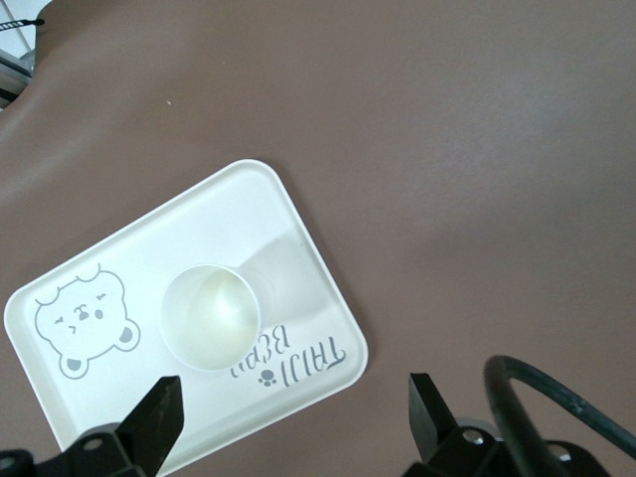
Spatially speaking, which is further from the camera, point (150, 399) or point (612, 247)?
point (612, 247)

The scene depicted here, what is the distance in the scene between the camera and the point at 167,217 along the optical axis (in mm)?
361

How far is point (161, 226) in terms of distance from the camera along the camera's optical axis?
1.190ft

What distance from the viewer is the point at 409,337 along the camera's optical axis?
336 mm

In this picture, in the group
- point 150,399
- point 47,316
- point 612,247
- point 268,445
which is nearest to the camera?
point 150,399

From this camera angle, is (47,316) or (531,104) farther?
(47,316)

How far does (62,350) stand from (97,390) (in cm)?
5.4

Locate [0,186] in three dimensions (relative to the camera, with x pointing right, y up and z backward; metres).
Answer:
(-0.325, 0.055, -0.387)

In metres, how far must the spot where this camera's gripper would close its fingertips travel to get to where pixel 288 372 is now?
0.19

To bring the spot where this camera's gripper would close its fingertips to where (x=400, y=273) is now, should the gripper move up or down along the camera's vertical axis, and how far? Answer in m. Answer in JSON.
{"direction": "up", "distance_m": 0.030}

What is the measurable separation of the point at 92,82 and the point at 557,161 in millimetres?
436

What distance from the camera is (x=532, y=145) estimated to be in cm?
32.4

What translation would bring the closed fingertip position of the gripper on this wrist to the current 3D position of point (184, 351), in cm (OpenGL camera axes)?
(-9.2, -2.4, -12.5)

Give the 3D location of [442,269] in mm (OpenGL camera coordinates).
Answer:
(106, -26, -333)

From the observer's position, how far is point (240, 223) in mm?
353

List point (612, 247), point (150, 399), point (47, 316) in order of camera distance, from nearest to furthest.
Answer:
point (150, 399) < point (612, 247) < point (47, 316)

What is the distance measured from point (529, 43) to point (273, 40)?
8.78 inches

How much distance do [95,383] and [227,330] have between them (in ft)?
0.50

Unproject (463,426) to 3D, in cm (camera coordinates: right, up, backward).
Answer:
(4.1, -5.4, -11.0)

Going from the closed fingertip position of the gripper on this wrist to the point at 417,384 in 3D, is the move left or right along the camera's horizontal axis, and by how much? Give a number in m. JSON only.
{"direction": "right", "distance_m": 0.045}

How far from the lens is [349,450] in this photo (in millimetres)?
343

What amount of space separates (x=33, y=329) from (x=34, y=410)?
0.08m

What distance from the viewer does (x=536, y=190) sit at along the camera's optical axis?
0.32 metres

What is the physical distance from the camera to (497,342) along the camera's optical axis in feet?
1.07

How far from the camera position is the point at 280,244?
34.8cm
